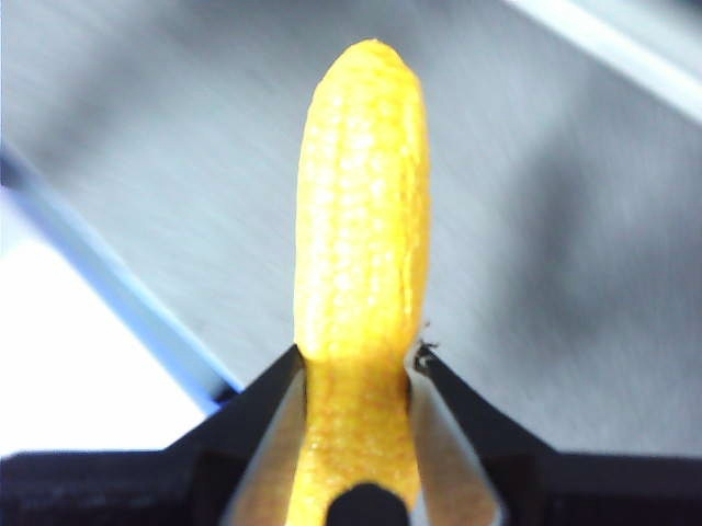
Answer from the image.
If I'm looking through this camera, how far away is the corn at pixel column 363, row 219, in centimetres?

11.0

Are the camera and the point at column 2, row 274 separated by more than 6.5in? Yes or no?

Yes

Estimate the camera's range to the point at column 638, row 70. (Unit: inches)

10.1

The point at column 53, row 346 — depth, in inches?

12.8

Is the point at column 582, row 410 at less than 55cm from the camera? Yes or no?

Yes

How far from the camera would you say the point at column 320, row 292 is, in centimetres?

11.3

